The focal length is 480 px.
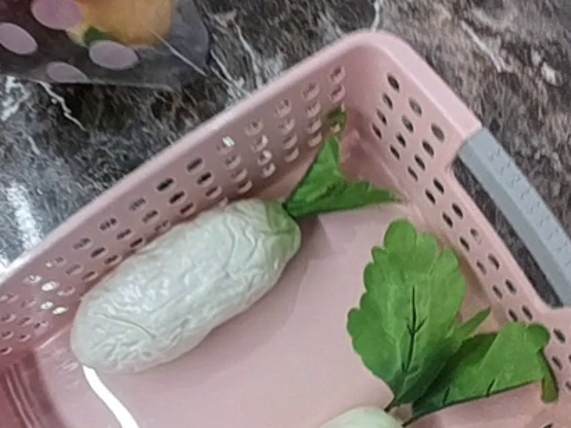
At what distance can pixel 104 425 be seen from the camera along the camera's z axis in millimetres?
230

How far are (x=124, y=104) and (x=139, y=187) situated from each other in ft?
0.421

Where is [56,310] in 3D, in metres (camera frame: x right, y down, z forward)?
(-0.119, 0.050, 0.224)

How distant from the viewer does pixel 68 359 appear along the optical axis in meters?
0.242

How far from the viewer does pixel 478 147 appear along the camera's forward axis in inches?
7.03

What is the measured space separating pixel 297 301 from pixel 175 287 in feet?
0.229

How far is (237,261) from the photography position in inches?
8.14

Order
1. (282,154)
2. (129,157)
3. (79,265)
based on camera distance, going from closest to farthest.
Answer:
(79,265) < (282,154) < (129,157)

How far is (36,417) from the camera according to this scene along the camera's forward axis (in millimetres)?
233

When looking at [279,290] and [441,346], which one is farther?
[279,290]

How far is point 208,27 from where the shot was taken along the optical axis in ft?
0.988

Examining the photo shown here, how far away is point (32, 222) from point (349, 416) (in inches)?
8.68

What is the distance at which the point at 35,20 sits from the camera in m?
0.183

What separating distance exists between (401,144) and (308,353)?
11.5 cm

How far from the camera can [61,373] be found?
240mm

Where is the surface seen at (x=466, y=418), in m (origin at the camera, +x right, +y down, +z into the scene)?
(0.098, 0.105, 0.222)

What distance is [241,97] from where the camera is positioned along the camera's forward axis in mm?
284

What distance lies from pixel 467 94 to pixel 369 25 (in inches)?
3.04

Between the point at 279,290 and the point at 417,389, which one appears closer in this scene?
the point at 417,389

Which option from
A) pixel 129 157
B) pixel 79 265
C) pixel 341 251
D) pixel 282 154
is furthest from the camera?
pixel 129 157

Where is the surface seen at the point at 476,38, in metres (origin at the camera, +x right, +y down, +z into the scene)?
(0.129, -0.117, 0.288)

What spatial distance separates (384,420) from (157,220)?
0.447 feet

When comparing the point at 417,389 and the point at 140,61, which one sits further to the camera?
the point at 140,61
